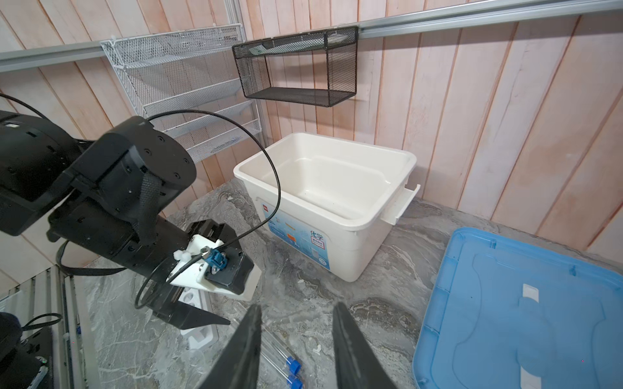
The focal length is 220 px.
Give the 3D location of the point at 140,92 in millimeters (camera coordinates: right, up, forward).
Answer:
(-429, 255, 600)

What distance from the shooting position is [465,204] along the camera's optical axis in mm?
510

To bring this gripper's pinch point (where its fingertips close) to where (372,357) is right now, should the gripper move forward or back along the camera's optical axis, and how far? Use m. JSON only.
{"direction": "back", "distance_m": 0.030}

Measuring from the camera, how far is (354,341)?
0.069 metres

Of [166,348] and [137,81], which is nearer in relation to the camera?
[166,348]

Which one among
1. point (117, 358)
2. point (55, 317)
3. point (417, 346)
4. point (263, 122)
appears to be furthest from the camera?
point (263, 122)

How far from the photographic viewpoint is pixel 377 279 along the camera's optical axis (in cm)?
41.8

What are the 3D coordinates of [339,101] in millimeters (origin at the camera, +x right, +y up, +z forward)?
(96, 188, 487)

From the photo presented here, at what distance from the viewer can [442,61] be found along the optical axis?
429 millimetres

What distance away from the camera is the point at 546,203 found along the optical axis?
1.355 feet

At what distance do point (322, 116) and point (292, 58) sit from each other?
19.0cm

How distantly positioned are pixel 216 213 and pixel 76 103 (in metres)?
0.420

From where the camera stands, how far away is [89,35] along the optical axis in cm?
51.0

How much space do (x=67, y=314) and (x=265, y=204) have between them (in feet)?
1.604

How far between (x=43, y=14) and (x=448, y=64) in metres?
0.840

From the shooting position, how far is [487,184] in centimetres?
46.4

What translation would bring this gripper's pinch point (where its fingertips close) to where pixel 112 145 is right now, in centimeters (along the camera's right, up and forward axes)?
(-13.8, 8.3, 7.0)

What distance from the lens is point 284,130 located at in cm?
85.1

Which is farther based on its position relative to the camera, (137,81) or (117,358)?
(137,81)

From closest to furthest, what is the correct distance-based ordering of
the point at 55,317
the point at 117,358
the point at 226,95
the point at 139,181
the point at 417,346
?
the point at 139,181 → the point at 417,346 → the point at 117,358 → the point at 55,317 → the point at 226,95

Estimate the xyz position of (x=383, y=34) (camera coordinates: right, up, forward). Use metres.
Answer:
(0.174, 0.292, 0.433)

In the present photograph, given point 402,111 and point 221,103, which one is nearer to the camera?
point 402,111

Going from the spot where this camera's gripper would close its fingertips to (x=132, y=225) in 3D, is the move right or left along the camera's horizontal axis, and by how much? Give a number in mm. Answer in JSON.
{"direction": "left", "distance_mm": 145}

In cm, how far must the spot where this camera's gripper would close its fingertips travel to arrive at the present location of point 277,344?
32.2

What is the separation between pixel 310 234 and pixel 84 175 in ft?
1.031

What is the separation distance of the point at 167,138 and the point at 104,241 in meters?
0.103

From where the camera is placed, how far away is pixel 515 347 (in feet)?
0.998
